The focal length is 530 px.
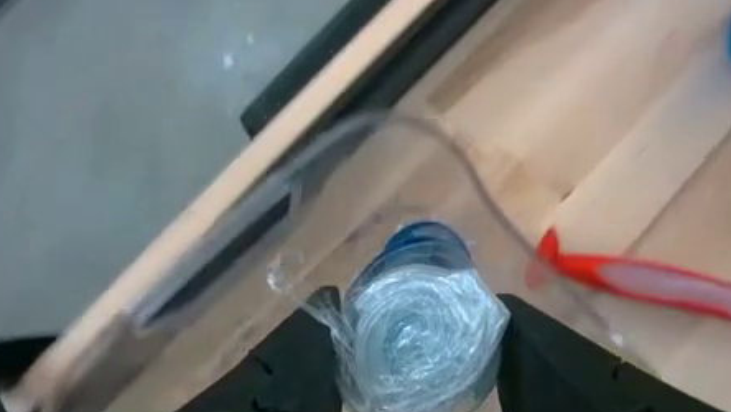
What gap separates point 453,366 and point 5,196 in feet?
4.633

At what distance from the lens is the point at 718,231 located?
256 mm

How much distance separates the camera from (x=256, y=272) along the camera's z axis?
0.276 metres

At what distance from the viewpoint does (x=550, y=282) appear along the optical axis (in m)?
0.259

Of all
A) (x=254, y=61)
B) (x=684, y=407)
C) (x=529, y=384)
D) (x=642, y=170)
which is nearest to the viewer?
(x=684, y=407)

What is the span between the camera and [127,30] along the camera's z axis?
1.249 metres

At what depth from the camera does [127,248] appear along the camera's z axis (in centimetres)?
117.0

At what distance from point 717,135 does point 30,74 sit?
1.411 metres

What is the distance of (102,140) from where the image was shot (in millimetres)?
1215

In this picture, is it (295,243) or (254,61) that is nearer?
(295,243)

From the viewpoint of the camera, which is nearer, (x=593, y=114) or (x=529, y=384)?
(x=529, y=384)

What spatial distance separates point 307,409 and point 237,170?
0.744 feet

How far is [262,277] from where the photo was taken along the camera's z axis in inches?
10.84

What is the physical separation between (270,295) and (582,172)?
0.170 m

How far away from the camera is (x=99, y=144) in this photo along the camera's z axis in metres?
1.215

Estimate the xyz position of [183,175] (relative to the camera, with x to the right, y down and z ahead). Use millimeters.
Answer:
(-399, -66, 1180)

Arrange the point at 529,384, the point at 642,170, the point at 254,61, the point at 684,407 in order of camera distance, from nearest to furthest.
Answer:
the point at 684,407 → the point at 529,384 → the point at 642,170 → the point at 254,61

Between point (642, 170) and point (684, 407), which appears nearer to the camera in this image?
point (684, 407)

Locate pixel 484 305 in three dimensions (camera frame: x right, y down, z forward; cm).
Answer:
(2.0, 1.7, 9.0)

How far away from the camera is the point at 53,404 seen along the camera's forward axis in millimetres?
257

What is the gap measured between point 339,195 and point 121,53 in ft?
3.805

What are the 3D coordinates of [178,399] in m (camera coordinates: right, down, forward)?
(-0.096, 0.100, 0.273)

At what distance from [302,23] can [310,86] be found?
98.5 cm
